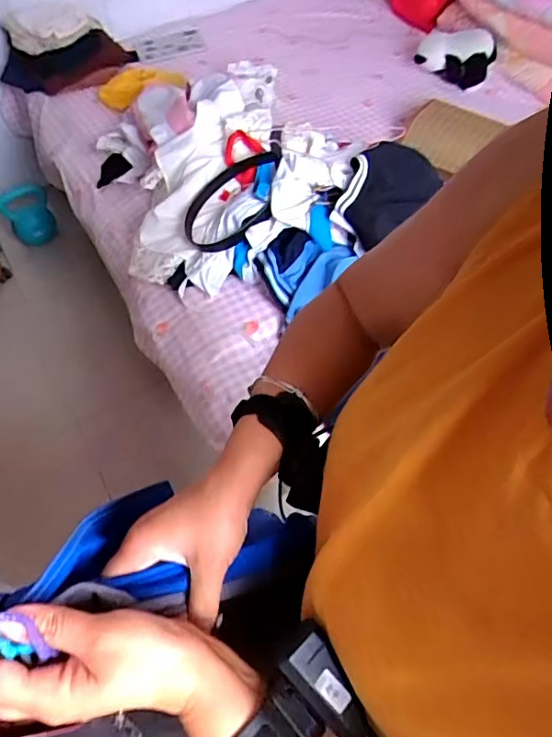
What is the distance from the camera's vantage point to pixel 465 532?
24.4 centimetres

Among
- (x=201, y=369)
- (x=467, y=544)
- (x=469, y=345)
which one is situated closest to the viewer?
(x=467, y=544)

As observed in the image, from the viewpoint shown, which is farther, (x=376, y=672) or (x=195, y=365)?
(x=195, y=365)

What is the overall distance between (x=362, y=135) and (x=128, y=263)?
0.78 metres

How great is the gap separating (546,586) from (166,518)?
0.24 metres

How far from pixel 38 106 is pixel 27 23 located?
0.750 feet

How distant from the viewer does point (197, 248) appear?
1.21 meters

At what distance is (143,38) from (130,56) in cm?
8.4

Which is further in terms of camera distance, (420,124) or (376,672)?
(420,124)

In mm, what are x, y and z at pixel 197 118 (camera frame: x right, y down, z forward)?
(-180, -571, 1196)

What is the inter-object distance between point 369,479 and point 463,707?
11.5 cm

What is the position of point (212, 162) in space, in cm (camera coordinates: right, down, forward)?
(-14.9, -48.0, 122.1)

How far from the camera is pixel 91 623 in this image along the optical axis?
0.958 ft

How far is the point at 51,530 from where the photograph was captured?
165.6cm

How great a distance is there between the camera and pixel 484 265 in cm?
26.9

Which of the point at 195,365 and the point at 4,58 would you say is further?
the point at 4,58

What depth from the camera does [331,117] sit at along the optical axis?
1.49 m

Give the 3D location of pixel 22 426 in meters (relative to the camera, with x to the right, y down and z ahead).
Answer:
(-0.868, 0.197, 1.791)

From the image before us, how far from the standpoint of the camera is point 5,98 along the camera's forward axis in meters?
1.75

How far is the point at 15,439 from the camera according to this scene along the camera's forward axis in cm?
174.5

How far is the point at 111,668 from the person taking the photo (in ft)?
0.93

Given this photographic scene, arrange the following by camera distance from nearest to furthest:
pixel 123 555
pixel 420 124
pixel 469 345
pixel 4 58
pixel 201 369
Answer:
1. pixel 469 345
2. pixel 123 555
3. pixel 201 369
4. pixel 420 124
5. pixel 4 58

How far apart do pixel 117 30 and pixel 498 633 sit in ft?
7.02
